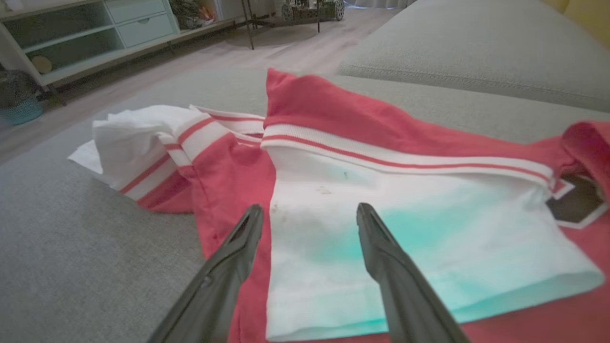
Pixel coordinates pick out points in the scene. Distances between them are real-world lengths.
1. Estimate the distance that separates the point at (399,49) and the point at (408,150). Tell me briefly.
Estimated: 41.4 centimeters.
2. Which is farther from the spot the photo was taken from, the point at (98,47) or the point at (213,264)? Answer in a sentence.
The point at (98,47), it's more distant.
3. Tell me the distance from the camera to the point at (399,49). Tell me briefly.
Maybe 46.5 centimeters.
